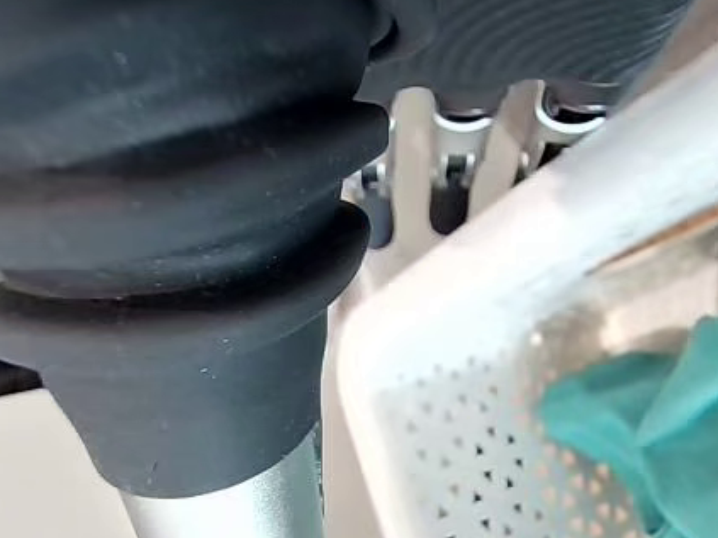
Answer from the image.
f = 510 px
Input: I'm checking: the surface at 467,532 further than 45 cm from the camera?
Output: No.
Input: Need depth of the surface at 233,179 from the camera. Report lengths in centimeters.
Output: 5.1
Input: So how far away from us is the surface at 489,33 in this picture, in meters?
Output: 0.075
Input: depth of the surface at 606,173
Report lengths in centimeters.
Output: 12.5
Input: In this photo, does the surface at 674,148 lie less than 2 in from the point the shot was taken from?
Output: No.
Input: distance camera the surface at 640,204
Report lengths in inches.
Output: 5.1
